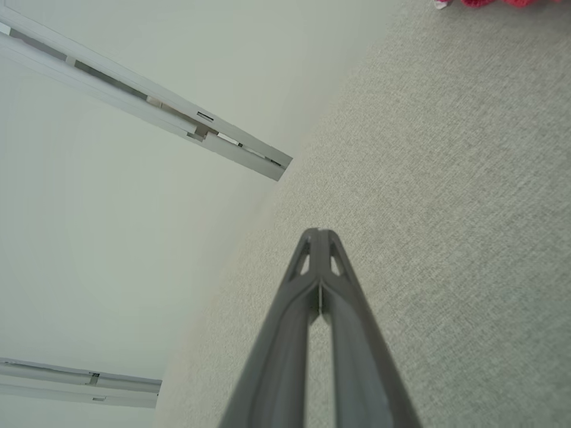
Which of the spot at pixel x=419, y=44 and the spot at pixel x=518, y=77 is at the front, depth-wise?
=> the spot at pixel x=518, y=77
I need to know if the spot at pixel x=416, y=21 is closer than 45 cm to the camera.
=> yes
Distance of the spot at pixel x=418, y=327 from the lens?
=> 14.9 cm
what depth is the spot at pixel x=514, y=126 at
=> 14.0 cm
